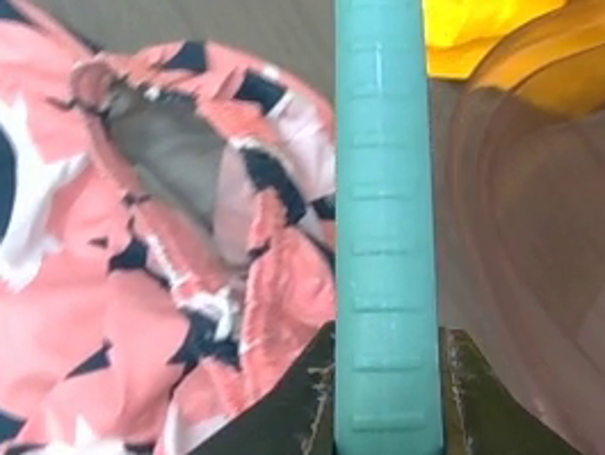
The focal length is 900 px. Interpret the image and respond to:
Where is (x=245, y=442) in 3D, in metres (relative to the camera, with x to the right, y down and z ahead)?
(-0.006, 0.022, 0.092)

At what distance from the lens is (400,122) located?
101 millimetres

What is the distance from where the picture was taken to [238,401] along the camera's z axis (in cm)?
35.8

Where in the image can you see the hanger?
(380, 33)

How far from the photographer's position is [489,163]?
0.522 metres

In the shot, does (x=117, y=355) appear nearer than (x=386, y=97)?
No

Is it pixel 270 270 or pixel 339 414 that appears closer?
pixel 339 414

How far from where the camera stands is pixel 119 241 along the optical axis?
1.540 feet

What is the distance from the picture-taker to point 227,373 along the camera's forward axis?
14.23 inches

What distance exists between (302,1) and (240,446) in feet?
1.632

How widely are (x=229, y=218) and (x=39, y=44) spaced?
163 millimetres

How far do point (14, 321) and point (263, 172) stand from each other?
0.158 m

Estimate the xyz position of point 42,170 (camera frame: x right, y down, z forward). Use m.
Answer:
(-0.133, -0.029, 0.484)

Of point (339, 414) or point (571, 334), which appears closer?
point (339, 414)

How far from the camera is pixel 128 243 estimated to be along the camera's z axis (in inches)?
18.39

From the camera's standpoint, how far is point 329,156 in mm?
449

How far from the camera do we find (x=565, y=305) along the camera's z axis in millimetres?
487

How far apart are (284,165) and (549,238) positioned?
18.6 centimetres
